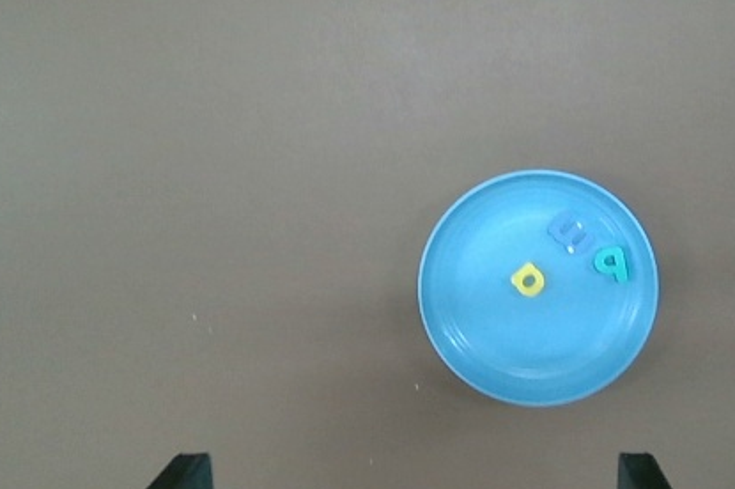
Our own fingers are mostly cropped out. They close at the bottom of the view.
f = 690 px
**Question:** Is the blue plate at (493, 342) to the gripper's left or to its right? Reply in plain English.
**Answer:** To center on the blue plate at (493, 342), the arm must translate right.

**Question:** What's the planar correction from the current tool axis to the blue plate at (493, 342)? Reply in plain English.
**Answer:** To line the gripper up with the blue plate at (493, 342) in its own frame, it should move 3.7cm to the right and 8.8cm down.

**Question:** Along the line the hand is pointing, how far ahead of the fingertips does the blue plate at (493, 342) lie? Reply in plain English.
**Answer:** The forward offset of the blue plate at (493, 342) from the gripper's fingertips along the gripper's axis is 41.6cm.

